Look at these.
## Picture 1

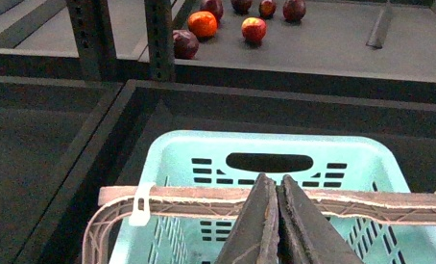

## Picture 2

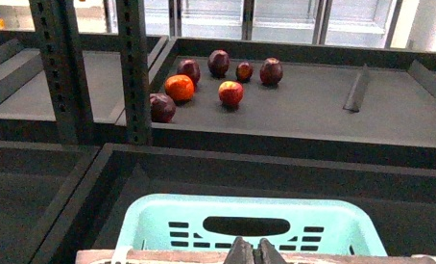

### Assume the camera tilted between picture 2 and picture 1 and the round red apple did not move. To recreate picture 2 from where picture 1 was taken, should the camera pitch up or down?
Up

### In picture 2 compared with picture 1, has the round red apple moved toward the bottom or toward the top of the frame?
Toward the bottom

